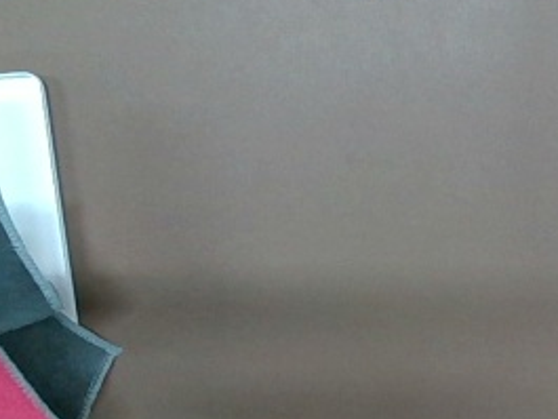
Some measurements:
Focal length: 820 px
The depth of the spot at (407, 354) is 55.0 cm.
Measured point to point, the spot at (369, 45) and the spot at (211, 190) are 14.0 cm apart.
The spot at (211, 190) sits 55.0 cm from the camera.
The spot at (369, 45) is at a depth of 52.8 cm.
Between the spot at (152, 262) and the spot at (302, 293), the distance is 10.2 cm.
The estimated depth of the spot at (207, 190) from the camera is 55.1 cm.
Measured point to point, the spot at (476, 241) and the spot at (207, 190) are 18.2 cm apart.
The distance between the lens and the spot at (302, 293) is 55.3 cm.
